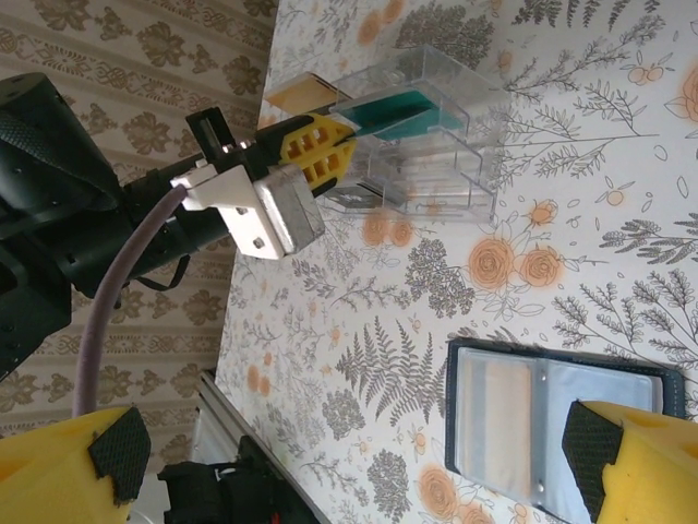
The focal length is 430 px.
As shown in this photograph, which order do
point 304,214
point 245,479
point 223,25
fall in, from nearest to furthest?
1. point 304,214
2. point 245,479
3. point 223,25

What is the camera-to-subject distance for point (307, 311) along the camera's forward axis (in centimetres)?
53.7

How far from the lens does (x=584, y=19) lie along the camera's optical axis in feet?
0.960

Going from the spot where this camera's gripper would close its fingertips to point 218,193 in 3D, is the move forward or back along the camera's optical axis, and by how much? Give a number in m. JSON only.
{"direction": "forward", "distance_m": 0.109}

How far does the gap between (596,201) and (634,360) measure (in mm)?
101

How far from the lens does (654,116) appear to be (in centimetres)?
25.3

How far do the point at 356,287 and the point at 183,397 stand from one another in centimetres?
51.2

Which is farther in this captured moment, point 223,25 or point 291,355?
point 223,25

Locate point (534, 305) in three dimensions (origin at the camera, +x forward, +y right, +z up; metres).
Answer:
(0.301, 0.129, -0.031)

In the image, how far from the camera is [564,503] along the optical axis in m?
0.263

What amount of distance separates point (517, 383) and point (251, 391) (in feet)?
1.465

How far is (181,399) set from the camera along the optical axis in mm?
793

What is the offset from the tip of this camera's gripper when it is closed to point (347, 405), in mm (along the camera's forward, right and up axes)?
(361, -6, -118)

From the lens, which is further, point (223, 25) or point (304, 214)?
point (223, 25)

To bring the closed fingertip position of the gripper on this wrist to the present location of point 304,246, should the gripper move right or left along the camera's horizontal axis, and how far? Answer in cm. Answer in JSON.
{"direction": "left", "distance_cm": 2.6}

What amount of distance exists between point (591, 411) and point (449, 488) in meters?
0.300

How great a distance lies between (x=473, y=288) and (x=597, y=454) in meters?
0.265

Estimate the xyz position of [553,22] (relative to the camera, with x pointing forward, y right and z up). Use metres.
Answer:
(0.310, 0.148, 0.176)

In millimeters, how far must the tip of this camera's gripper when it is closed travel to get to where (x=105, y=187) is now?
215

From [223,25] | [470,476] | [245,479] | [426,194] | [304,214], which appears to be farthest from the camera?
[223,25]

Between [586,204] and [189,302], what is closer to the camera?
[586,204]

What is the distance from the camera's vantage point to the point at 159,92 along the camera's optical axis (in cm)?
68.3

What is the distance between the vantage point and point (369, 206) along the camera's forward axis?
1.486ft

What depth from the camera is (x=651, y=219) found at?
24.9 centimetres

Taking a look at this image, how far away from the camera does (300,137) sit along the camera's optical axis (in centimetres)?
27.3

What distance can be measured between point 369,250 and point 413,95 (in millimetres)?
199

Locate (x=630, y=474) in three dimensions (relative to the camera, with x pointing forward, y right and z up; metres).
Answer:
(0.074, 0.049, -0.037)
